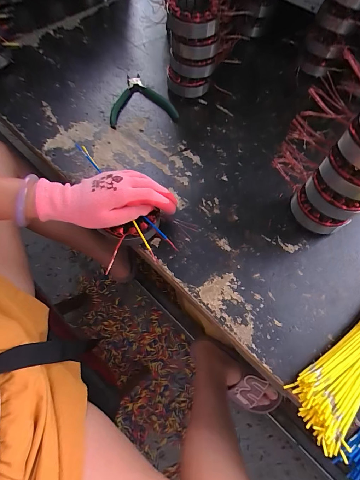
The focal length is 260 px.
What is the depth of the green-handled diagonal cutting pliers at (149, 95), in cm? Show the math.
Opposite edges: (109, 115), (178, 115)
Actual span across the line of sight ≈ 13.8 cm
Span in the image = 178 - 109 = 69 px
Distance = focal length * actual span / span in the image = 260 * 13.8 / 69 = 52.0 cm
